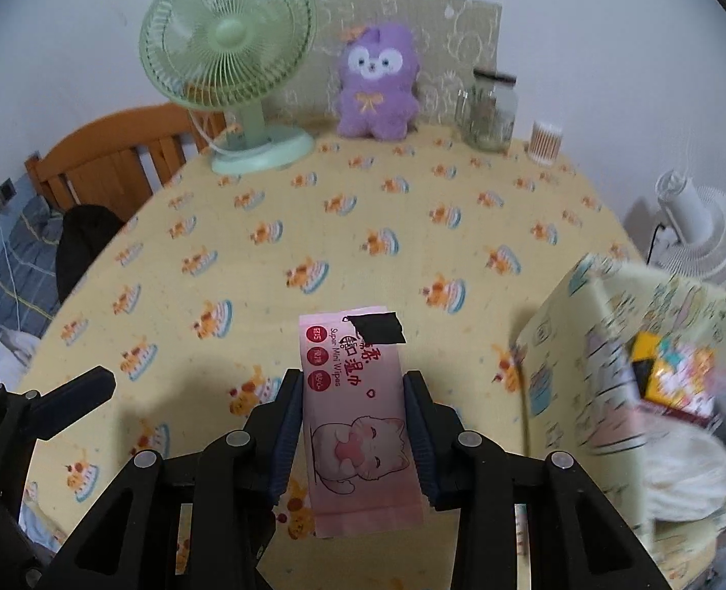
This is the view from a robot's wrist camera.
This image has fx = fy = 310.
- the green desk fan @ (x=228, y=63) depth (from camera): 0.258 m
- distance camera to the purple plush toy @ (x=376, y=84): 0.414 m
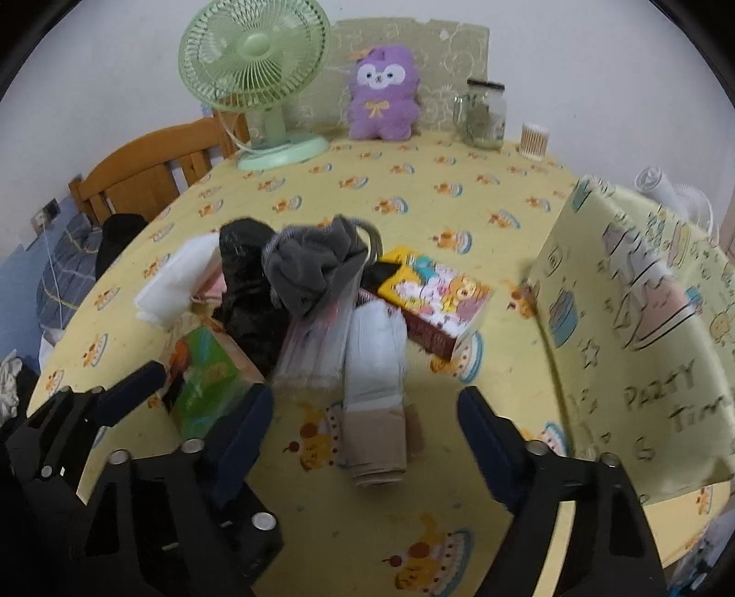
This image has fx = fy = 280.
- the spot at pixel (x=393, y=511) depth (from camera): 0.104 m
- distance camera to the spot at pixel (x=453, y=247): 0.224 m
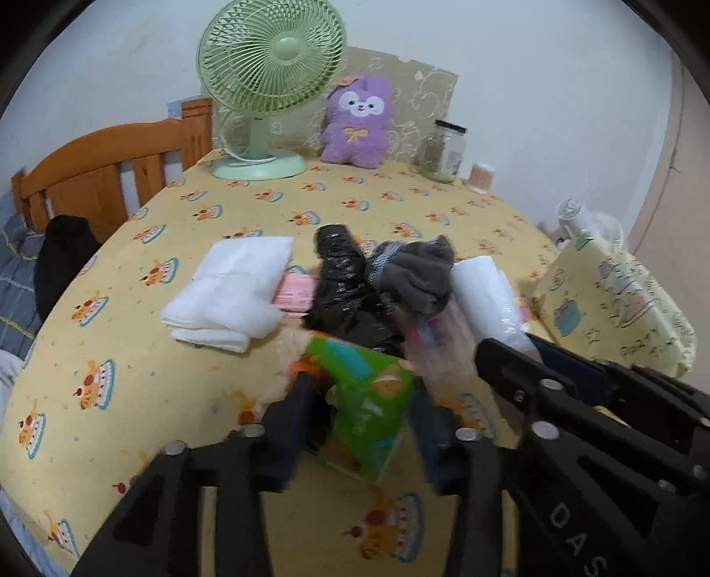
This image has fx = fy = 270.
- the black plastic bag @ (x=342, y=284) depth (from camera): 0.163 m
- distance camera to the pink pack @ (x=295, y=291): 0.187 m
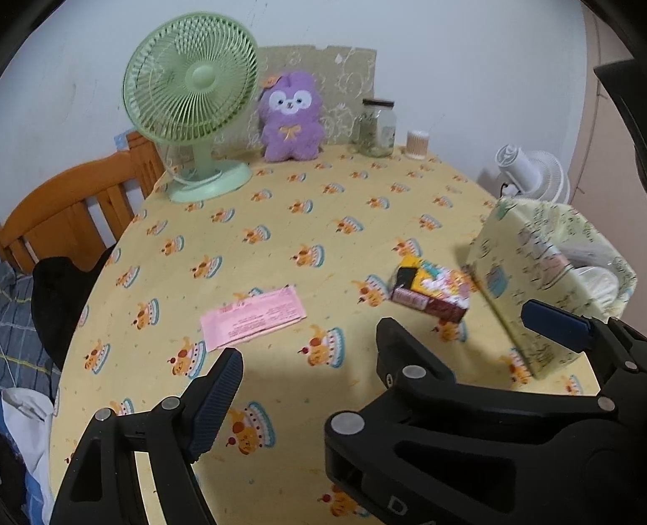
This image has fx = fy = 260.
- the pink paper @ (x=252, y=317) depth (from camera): 0.210 m
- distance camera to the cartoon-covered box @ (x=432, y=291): 0.212 m
